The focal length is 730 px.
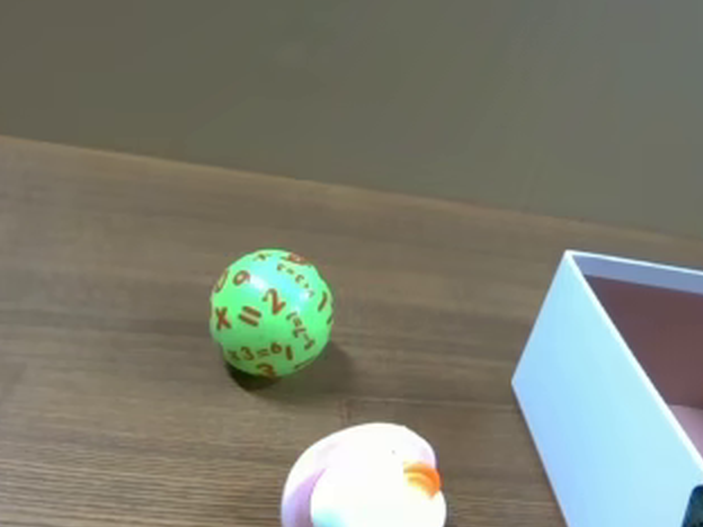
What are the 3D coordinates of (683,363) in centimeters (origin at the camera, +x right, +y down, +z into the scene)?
(19.1, 5.8, 42.5)

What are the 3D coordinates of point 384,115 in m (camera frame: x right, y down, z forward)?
(0.026, -0.120, 0.597)

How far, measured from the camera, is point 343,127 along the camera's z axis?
59.9cm

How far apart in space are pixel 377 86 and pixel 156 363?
30.8 cm

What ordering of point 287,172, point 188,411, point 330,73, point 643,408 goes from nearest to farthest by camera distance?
point 643,408
point 188,411
point 330,73
point 287,172

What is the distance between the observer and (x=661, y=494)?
270mm

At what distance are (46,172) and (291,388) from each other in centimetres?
27.6

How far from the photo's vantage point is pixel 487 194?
0.647 m

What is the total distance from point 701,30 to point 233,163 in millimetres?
393

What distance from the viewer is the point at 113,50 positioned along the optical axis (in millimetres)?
545

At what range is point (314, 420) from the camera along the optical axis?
0.364m

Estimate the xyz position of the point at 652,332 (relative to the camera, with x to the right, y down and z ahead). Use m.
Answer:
(0.168, 0.038, 0.411)

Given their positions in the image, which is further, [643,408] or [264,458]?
[264,458]

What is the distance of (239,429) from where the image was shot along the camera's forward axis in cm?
34.8

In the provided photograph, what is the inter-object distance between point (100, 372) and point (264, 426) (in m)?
0.086

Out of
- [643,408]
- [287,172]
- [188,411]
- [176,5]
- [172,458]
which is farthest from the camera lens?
[287,172]

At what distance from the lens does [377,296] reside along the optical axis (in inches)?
18.96

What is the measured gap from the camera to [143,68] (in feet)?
1.818

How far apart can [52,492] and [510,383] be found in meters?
0.254

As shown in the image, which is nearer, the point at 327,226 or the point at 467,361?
the point at 467,361

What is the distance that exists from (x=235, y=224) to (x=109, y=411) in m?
0.210

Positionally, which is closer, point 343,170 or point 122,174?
point 122,174

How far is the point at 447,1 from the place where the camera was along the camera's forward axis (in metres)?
0.553
